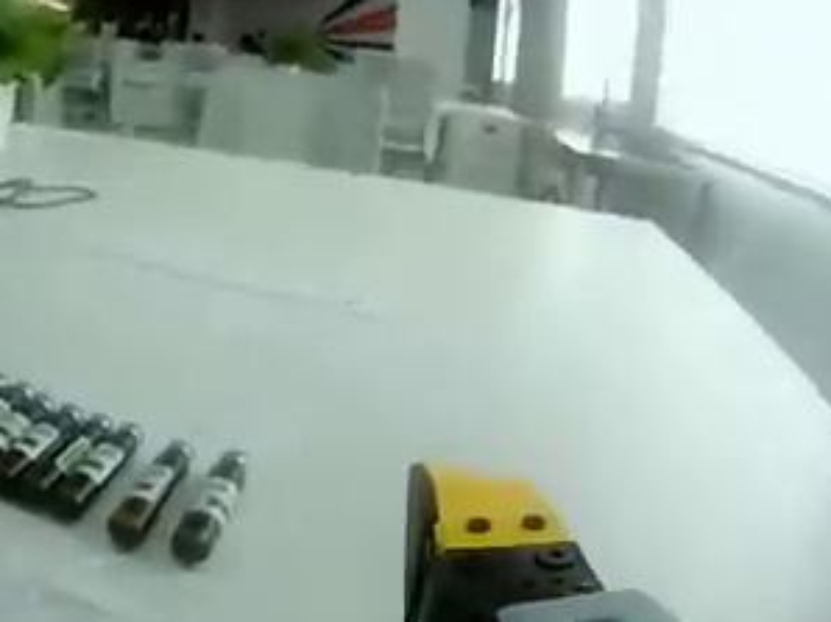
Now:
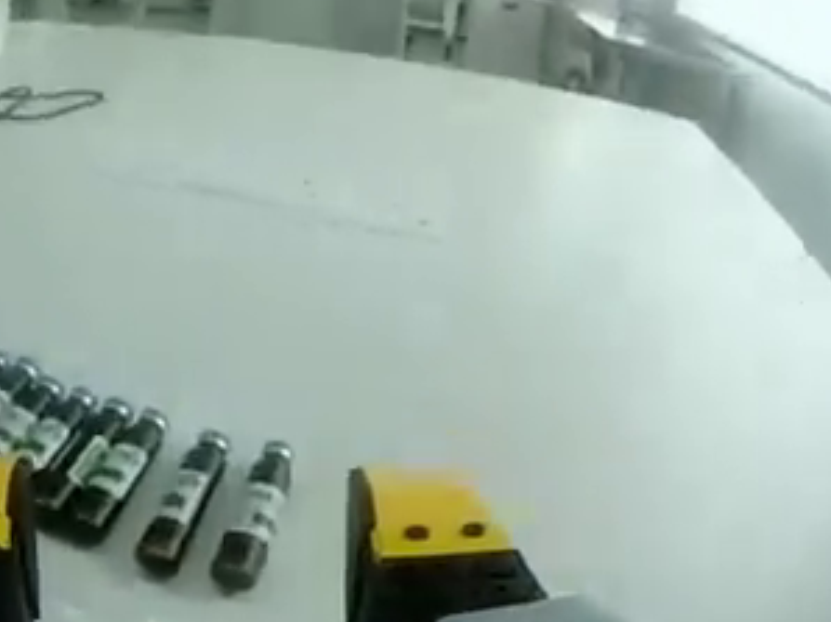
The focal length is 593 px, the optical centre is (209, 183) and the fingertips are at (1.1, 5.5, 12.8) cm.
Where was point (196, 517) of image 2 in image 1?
[162, 498]
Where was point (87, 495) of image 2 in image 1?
[72, 479]
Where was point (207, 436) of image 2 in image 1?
[176, 444]
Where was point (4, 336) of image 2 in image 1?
[3, 365]
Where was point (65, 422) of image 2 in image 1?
[56, 426]
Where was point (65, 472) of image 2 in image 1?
[54, 461]
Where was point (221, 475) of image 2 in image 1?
[186, 473]
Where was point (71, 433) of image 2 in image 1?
[60, 434]
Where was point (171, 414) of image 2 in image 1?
[144, 429]
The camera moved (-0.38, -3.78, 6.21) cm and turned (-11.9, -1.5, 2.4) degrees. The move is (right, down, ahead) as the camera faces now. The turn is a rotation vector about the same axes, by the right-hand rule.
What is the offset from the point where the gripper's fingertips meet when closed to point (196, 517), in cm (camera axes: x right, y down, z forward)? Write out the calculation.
Match in image 1: (162, 498)
Lens distortion: significant, but it mostly cancels in the depth
Corrected for the turn = (162, 498) rotated by (11.9, 1.5, -2.4) degrees = (191, 355)
Parallax in y = 355 - 517 = -162 px
Pixels from centre = 355 - 183 = 172 px
Depth = (focal length × move down - pixels from centre × move ahead) / parallax = (593 × (-3.78) - 172 × 6.21) / (-162) = (-2241.54 - 1068.12) / (-162) = -3309.66 / (-162) = 20.4 cm
Right of the camera ≈ -0.5 cm
Down from the camera ≈ 13.0 cm
From the fingertips = (right, down, depth) - fingertips = (-0.5, 13.0, 20.4) - (1.1, 5.5, 12.8) = (-1.6, 7.5, 7.6) cm
Would the fingertips close on that exact spot? no
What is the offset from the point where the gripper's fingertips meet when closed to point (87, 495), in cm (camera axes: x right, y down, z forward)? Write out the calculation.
Match in image 1: (72, 479)
Lens distortion: significant, but it mostly cancels in the depth
Corrected for the turn = (72, 479) rotated by (11.9, 1.5, -2.4) degrees = (107, 341)
Parallax in y = 341 - 495 = -154 px
Pixels from centre = 341 - 183 = 158 px
Depth = (focal length × move down - pixels from centre × move ahead) / parallax = (593 × (-3.78) - 158 × 6.21) / (-154) = (-2241.54 - 981.18) / (-154) = -3222.72 / (-154) = 20.9 cm
Right of the camera ≈ -4.9 cm
Down from the camera ≈ 12.4 cm
From the fingertips = (right, down, depth) - fingertips = (-4.9, 12.4, 20.9) - (1.1, 5.5, 12.8) = (-6.0, 6.9, 8.1) cm
Would the fingertips close on that exact spot? no
